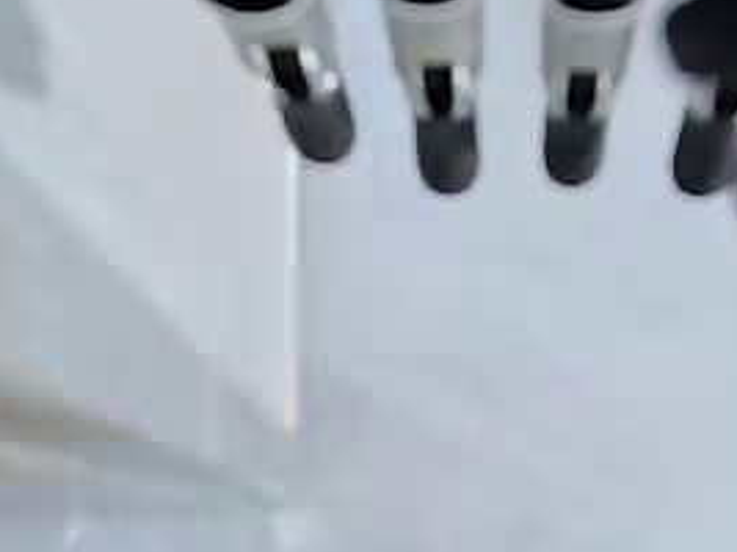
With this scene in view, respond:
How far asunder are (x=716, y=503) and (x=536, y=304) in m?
0.176

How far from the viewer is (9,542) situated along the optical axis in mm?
489

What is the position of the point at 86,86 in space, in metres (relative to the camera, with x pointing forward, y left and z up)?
(0.231, 0.071, 0.048)

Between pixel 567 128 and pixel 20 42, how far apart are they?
12.4 cm

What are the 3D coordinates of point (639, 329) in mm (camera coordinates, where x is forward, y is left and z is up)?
(540, -184, -36)

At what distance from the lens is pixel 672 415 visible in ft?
1.718

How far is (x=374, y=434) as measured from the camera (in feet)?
1.682

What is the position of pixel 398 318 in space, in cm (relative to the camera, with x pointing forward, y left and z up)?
(53.4, -2.1, -2.8)

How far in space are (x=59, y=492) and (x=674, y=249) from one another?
1.376ft

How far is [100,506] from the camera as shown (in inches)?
19.49

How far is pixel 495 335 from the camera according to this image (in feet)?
1.753

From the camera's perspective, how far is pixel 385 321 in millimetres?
534

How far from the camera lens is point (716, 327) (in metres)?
0.544

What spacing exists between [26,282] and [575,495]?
391 mm

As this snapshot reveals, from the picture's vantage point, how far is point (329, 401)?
1.699ft

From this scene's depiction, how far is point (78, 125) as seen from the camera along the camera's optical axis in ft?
0.748
